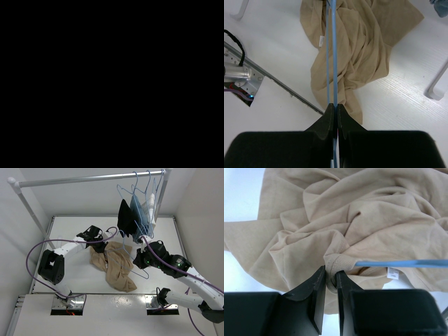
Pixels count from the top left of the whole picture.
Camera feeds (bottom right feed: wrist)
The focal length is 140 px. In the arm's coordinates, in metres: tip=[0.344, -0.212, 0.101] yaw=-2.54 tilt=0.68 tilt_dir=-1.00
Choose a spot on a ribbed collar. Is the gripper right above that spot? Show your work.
Ribbed collar: pixel (336, 262)
Going straight down, the gripper lands at: (331, 269)
Error right in the picture ~ 0.006 m
Error up in the picture ~ 0.012 m
Picture right, in the arm's axes = (cos(yaw), sin(yaw)) = (cos(-2.54), sin(-2.54)) = (-0.824, -0.566)
Picture up, in the arm's axes = (-sin(yaw), cos(yaw)) = (0.566, -0.824)
Move = error right * picture right + error up * picture up = 0.006 * (-0.824, -0.566) + 0.012 * (0.566, -0.824) = (0.002, -0.013) m
New position = tip + move = (0.344, -0.212) + (0.002, -0.013) = (0.346, -0.225) m
Distance to move = sqrt(0.002**2 + (-0.013)**2) = 0.013 m
Lined up (within 0.02 m)? 0.013 < 0.02, so yes
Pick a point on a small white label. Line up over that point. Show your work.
Small white label: pixel (392, 272)
Going straight down, the gripper lands at: (331, 269)
Error right in the picture ~ 0.089 m
Error up in the picture ~ -0.021 m
Picture right, in the arm's axes = (cos(yaw), sin(yaw)) = (cos(-2.54), sin(-2.54)) = (-0.824, -0.566)
Picture up, in the arm's axes = (-sin(yaw), cos(yaw)) = (0.566, -0.824)
Move = error right * picture right + error up * picture up = 0.089 * (-0.824, -0.566) + (-0.021) * (0.566, -0.824) = (-0.085, -0.033) m
New position = tip + move = (0.344, -0.212) + (-0.085, -0.033) = (0.259, -0.245) m
Distance to move = sqrt((-0.085)**2 + (-0.033)**2) = 0.091 m
Lined up to begin with (within 0.02 m)? 0.091 >= 0.02, so no
